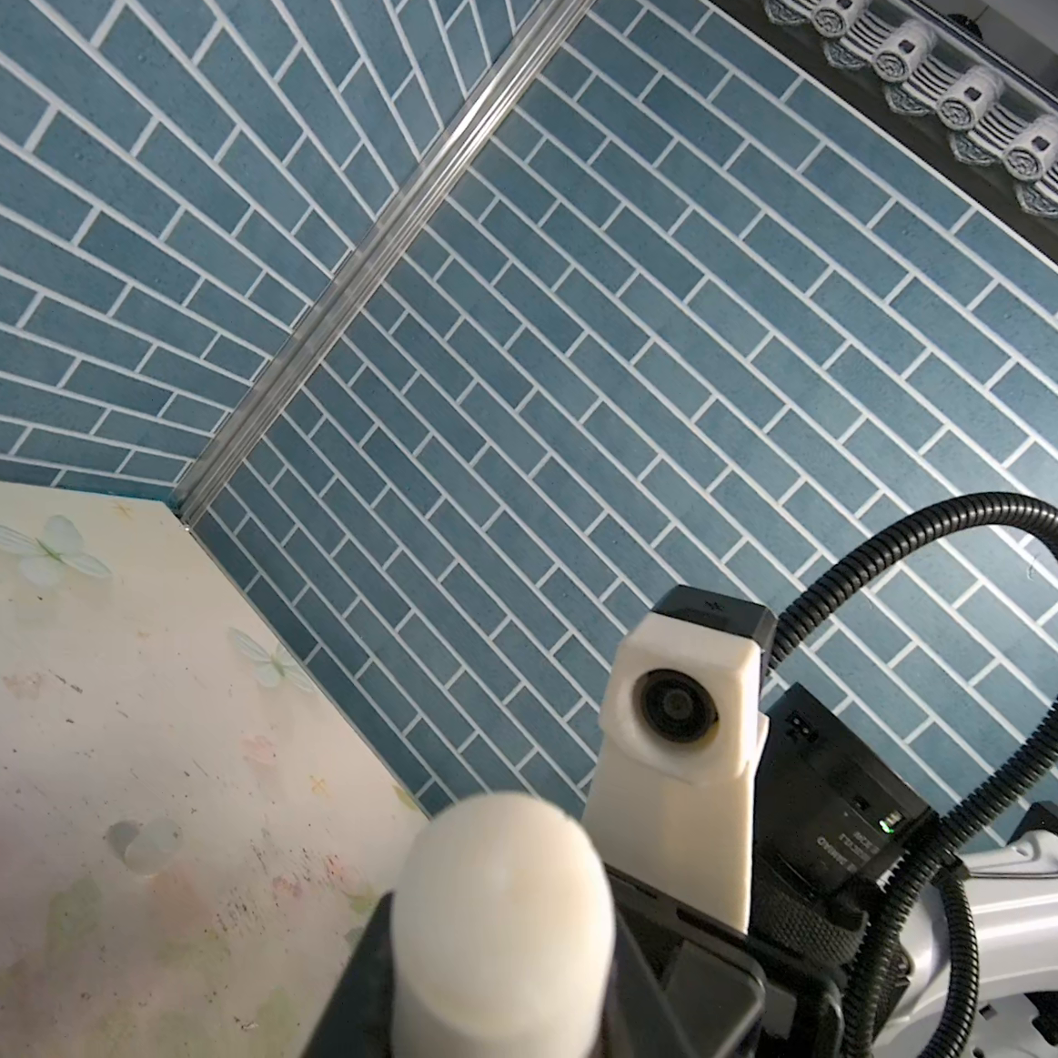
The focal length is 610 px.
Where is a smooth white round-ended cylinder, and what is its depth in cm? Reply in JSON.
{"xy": [515, 976], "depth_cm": 6.2}
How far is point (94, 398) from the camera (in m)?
0.611
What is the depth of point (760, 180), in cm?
66.0
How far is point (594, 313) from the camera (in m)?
0.705
